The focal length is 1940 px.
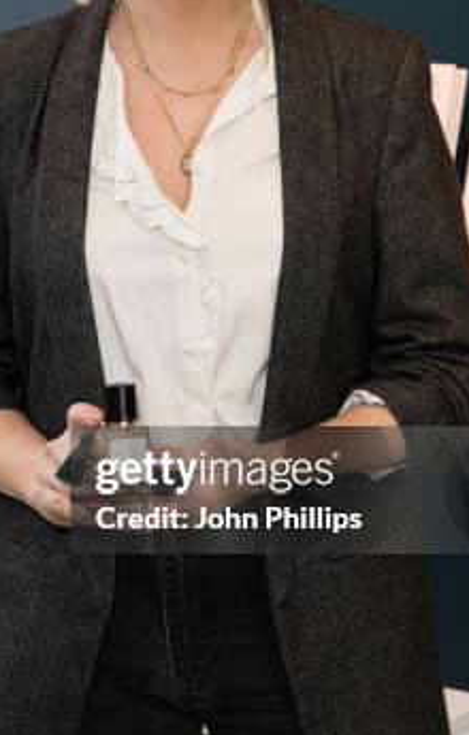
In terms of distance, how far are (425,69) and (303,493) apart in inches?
15.3

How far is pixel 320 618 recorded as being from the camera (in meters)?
1.67

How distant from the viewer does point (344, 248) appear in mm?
1662

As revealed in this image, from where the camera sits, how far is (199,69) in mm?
1772

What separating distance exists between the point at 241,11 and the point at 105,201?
9.0 inches

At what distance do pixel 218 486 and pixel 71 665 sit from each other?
23cm

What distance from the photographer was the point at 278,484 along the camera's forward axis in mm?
1647

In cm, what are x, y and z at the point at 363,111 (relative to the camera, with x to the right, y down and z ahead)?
(11, -22, 168)

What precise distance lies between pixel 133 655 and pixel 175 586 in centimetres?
8

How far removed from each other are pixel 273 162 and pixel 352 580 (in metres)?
0.37

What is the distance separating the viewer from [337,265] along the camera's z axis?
1657 mm

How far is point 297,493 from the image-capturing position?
1.67 m

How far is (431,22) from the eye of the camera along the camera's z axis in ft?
9.19

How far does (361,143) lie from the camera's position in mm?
1667

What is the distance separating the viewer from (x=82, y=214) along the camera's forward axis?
1695mm

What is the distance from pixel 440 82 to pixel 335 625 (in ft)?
4.07

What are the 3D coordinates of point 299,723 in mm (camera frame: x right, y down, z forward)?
(56, 306, 1689)

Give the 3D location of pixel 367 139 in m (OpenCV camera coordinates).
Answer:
(0.12, -0.20, 1.67)
